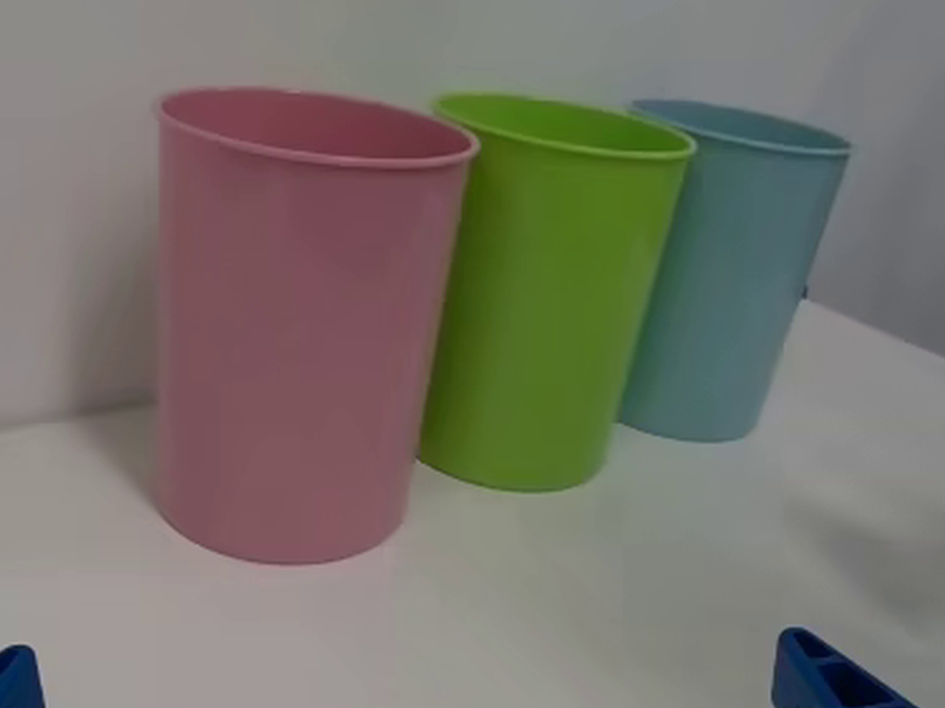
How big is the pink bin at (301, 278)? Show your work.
Physical span: about 25.7 cm
Edge pixels: (248, 558), (325, 96)
Span in pixels = sqrt((325 - 248)^2 + (558 - 96)^2) = 468 px
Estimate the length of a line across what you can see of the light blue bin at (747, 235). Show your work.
Physical span: about 24.9 cm
Edge pixels: (730, 438), (741, 108)
Span in pixels = sqrt((741 - 730)^2 + (438 - 108)^2) = 330 px
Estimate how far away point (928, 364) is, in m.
0.901
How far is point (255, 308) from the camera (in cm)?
44.3
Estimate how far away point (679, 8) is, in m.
0.771
